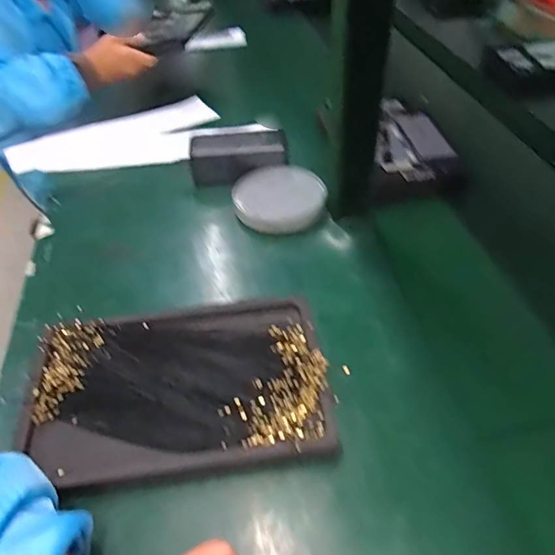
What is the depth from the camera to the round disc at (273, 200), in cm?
55.9
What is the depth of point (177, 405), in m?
0.376
